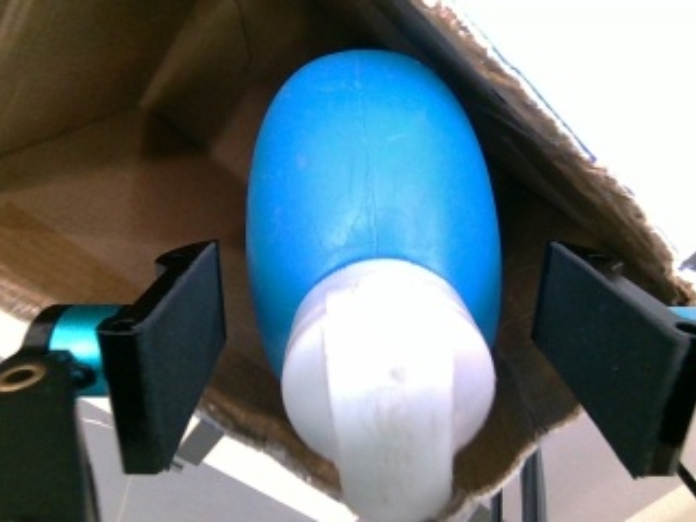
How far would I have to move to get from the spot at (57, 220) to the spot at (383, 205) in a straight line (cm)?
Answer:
9.2 cm
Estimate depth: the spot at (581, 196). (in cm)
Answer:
10.0 cm
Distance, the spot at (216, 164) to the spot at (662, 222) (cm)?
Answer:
25.4 cm
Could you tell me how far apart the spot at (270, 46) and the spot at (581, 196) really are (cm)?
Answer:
17.8 cm
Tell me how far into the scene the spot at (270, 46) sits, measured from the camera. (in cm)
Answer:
22.6 cm
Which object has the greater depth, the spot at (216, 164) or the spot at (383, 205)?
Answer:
The spot at (216, 164)
